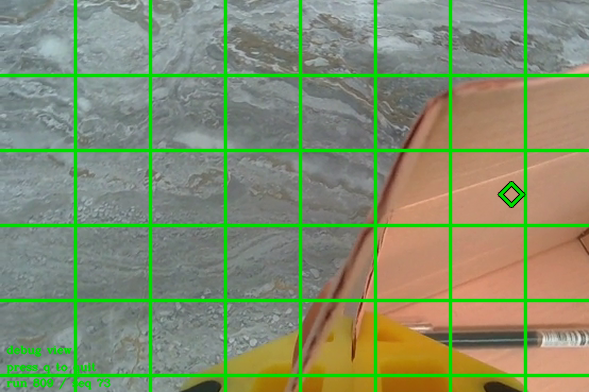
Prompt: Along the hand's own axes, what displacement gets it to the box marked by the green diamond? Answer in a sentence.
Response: In the end effector's own frame, reaching the box marked by the green diamond takes a move of 45 millimeters to the right, 19 millimeters up and 36 millimeters forward.

